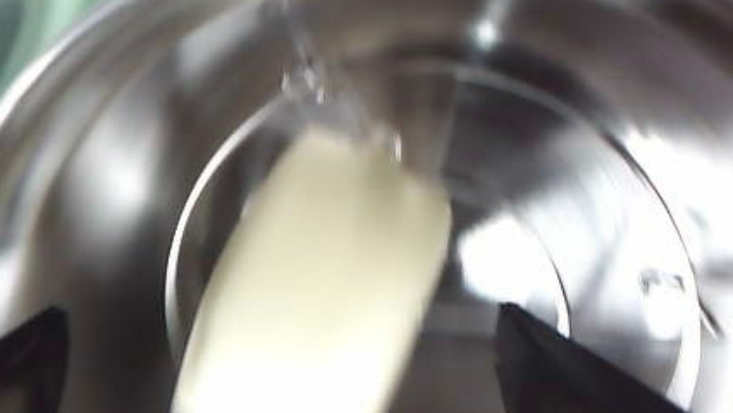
> where's the smooth bun from the tool tip, lateral vertical and depth
A rough figure will do.
Right by 5 millimetres / up by 6 millimetres / back by 1 millimetre.
